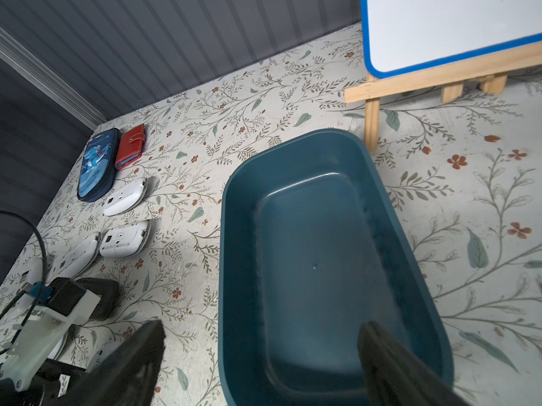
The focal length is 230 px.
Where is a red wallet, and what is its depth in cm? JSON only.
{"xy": [132, 142], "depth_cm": 56.5}
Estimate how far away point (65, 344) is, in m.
0.372
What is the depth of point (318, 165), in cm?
29.1
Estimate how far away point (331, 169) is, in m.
0.291
